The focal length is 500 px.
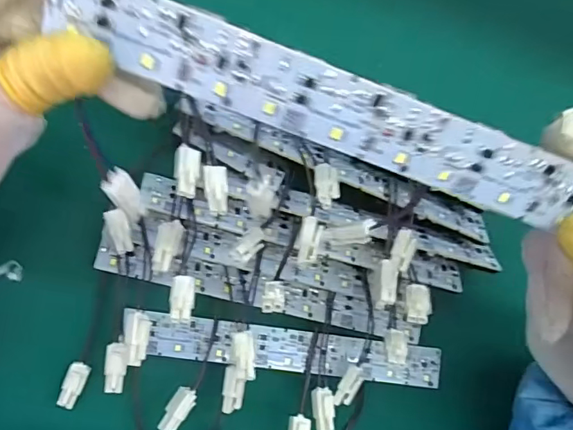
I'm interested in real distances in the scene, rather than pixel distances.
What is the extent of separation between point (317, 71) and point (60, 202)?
0.203 m

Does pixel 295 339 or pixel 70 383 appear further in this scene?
pixel 295 339

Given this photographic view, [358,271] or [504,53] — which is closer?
[358,271]

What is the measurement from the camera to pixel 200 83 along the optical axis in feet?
0.527

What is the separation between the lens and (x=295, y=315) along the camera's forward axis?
28.7 centimetres

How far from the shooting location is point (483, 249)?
31.5 centimetres

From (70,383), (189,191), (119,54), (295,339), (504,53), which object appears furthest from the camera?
(504,53)

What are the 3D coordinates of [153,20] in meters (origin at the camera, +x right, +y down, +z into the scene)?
(-0.040, -0.057, 0.150)

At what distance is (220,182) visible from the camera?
23.4 centimetres

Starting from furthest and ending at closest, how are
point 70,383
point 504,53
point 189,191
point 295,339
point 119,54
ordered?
point 504,53, point 295,339, point 70,383, point 189,191, point 119,54

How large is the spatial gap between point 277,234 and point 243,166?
42mm

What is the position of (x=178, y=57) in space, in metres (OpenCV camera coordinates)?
(-0.034, -0.048, 0.157)

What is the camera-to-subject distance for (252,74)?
160 millimetres

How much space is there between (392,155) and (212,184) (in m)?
0.090

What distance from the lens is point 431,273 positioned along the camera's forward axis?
305mm

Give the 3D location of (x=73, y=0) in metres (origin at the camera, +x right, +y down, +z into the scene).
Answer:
(-0.062, -0.062, 0.146)

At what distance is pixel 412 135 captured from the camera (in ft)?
0.567

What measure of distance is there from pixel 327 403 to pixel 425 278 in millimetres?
92

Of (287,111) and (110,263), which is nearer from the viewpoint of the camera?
(287,111)

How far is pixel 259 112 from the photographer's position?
0.167 m

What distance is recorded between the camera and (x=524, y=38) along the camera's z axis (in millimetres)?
367

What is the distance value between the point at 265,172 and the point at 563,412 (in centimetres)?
19.2

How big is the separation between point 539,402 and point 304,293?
0.132m
